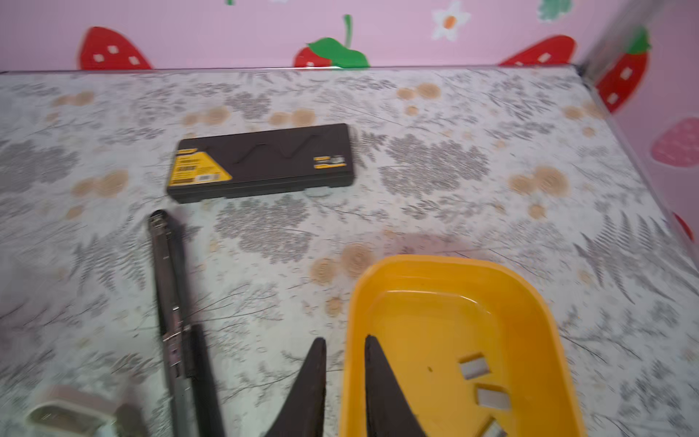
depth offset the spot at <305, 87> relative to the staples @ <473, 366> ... 19.9 cm
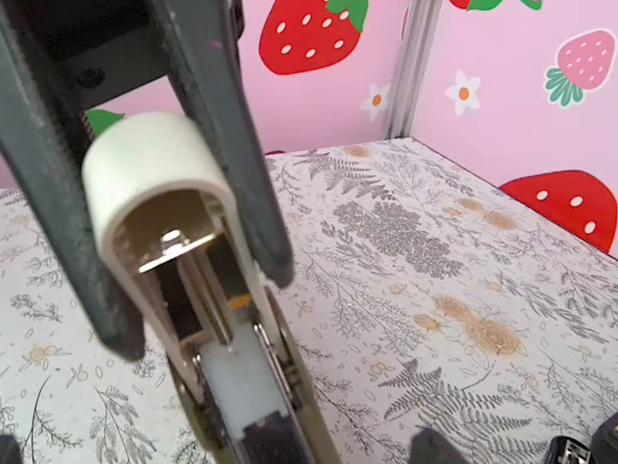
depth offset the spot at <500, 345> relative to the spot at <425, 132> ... -40.3 cm
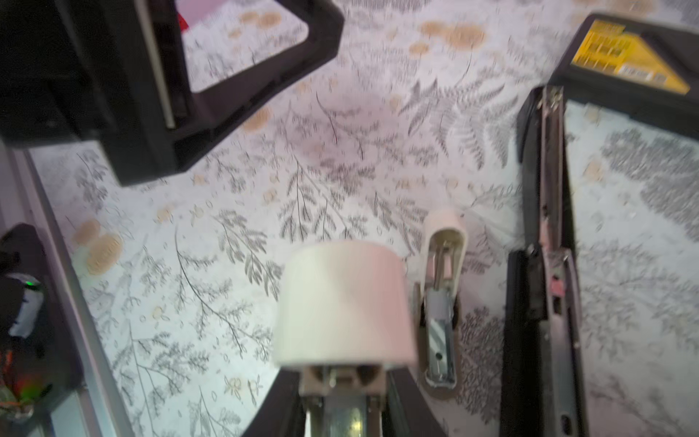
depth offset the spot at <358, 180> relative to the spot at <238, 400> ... 5.7 cm
